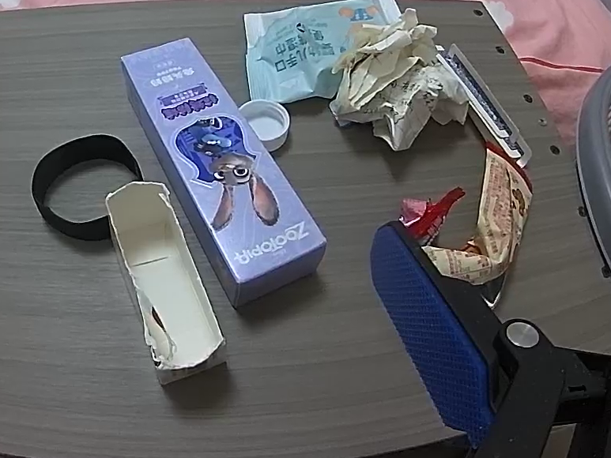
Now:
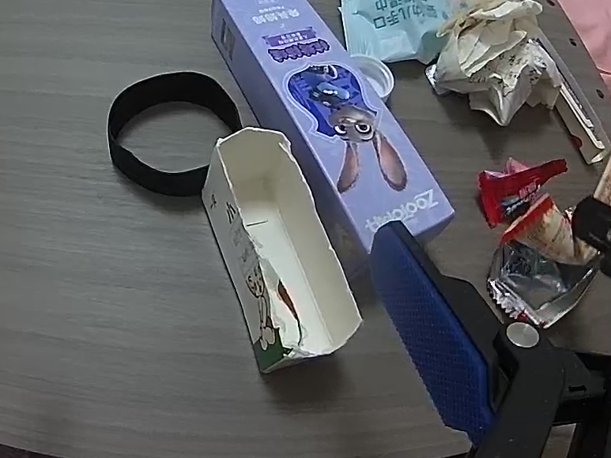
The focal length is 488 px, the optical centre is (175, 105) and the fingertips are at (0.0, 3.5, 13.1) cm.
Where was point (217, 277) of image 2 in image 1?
[123, 306]
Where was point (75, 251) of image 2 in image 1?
[11, 289]
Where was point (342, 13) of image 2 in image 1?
[247, 61]
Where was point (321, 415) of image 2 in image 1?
[211, 420]
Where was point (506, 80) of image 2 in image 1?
[396, 108]
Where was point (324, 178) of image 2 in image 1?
[201, 219]
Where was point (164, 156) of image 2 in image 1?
[80, 208]
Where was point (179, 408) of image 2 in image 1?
[92, 412]
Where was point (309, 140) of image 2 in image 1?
[190, 188]
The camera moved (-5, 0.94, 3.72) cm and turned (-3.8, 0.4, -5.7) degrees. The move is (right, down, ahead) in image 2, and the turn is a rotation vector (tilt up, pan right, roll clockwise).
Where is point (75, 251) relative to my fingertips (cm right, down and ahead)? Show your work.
Match in image 1: (11, 289)
Lens distortion: too large to triangulate
Estimated depth ≈ 18.4 cm
Right of the camera ≈ -3.9 cm
Down from the camera ≈ 5.8 cm
Offset = (right, down, depth) − fingertips = (-3.9, 5.8, 18.4) − (0.0, 3.5, 13.1) = (-3.9, 2.3, 5.3) cm
If I closed now, would that point be between the fingertips? no
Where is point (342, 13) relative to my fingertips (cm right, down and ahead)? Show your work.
Match in image 1: (247, 61)
Lens distortion: too large to triangulate
Estimated depth ≈ 26.4 cm
Right of the camera ≈ 9.6 cm
Down from the camera ≈ -5.2 cm
Offset = (right, down, depth) − fingertips = (9.6, -5.2, 26.4) − (0.0, 3.5, 13.1) = (9.6, -8.7, 13.3) cm
If I closed now, would that point be between the fingertips? no
